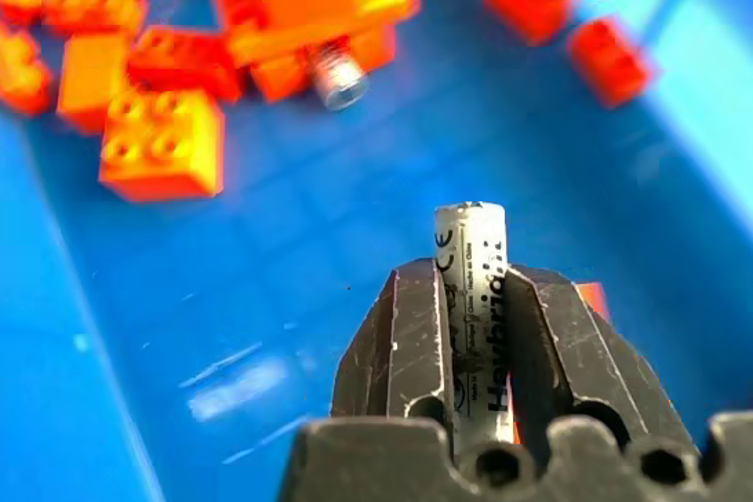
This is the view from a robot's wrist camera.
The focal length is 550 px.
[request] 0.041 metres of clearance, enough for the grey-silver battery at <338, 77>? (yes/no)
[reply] yes
